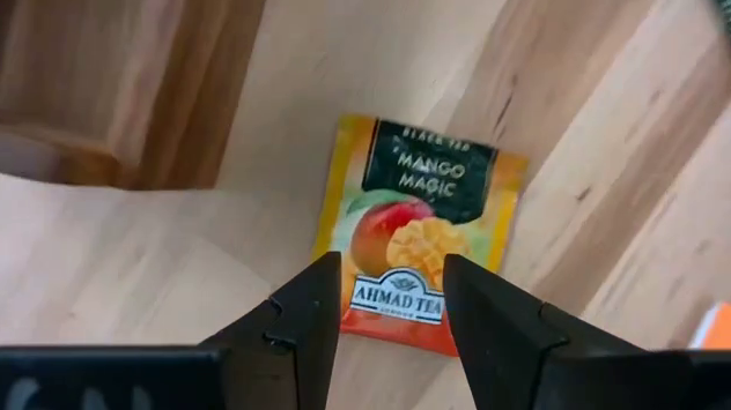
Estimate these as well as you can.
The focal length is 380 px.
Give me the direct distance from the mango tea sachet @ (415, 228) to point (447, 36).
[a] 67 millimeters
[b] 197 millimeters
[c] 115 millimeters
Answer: [a]
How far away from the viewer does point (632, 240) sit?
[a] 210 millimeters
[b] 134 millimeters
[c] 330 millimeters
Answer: [b]
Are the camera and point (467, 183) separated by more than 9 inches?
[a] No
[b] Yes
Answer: [a]
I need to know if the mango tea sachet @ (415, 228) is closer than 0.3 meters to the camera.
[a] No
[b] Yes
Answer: [b]
